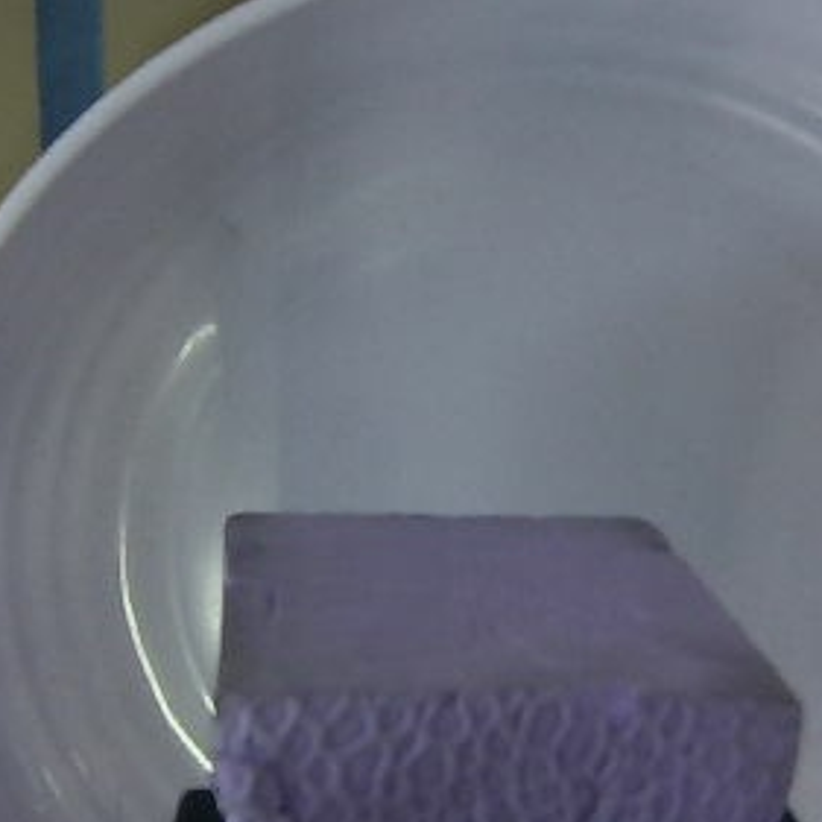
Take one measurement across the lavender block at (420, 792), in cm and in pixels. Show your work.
True size ~ 5.4 cm
Opposite edges: (217, 792), (785, 792)
Size in the image = 785 - 217 = 568 px
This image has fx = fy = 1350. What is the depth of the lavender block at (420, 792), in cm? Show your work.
Depth = focal length * true size / size in the image = 1350 * 5.4 / 568 = 12.8 cm
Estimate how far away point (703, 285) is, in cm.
20.8
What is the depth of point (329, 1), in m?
0.175
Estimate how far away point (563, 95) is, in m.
0.196
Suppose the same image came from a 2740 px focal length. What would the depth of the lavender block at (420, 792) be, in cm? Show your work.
Depth = focal length * true size / size in the image = 2740 * 5.4 / 568 = 26.0 cm
